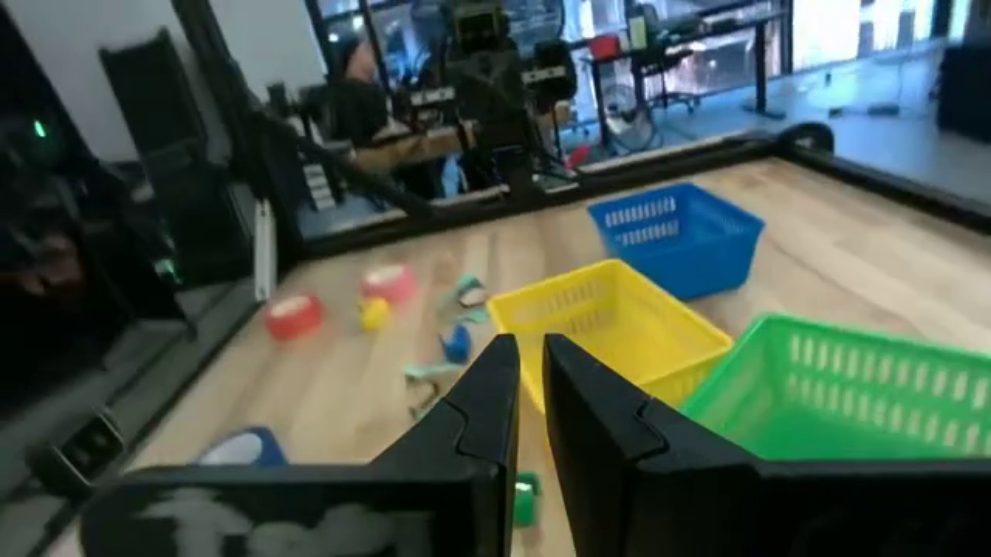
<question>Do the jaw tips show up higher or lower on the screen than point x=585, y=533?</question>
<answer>higher</answer>
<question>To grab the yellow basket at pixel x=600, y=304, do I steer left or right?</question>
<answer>right</answer>
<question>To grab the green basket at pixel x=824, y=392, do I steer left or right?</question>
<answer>right</answer>
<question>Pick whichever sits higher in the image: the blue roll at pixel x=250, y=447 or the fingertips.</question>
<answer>the fingertips</answer>
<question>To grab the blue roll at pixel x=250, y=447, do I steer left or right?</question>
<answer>left</answer>
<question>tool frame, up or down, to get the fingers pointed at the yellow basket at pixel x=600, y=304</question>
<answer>down</answer>
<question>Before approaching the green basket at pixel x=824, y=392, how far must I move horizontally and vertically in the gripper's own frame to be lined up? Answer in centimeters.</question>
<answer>17 cm to the right, 10 cm down</answer>
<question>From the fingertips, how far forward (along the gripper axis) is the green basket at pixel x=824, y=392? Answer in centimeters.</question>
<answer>approx. 14 cm</answer>
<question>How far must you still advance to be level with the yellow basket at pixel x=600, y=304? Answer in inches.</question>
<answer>approx. 11 in</answer>
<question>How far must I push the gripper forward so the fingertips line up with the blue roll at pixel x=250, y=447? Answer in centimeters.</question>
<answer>approx. 20 cm</answer>
